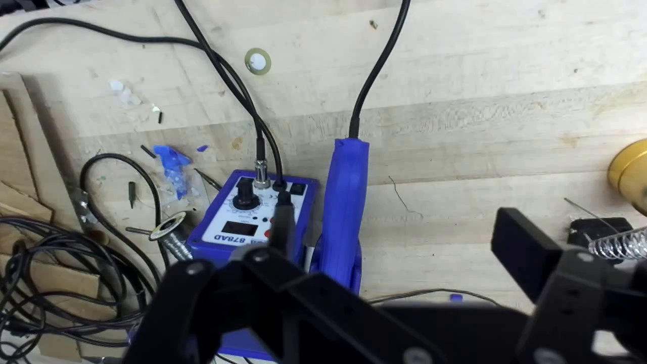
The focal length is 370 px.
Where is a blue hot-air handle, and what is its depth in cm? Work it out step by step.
Location: (344, 198)
Edges: (323, 213), (362, 216)
Size in pixels = √((362 - 323)² + (216 - 213)²) = 39 px
True size ≈ 3.5 cm
Depth = focal length · true size / size in pixels = 370 · 3.5 / 39 = 33.2 cm
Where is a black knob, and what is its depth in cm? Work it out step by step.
Location: (245, 200)
Edges: (238, 183), (249, 209)
Size in pixels = √((249 - 238)² + (209 - 183)²) = 28 px
True size ≈ 2.9 cm
Depth = focal length · true size / size in pixels = 370 · 2.9 / 28 = 38.3 cm
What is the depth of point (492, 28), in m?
0.328
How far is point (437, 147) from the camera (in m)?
0.392
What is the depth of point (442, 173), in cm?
40.7
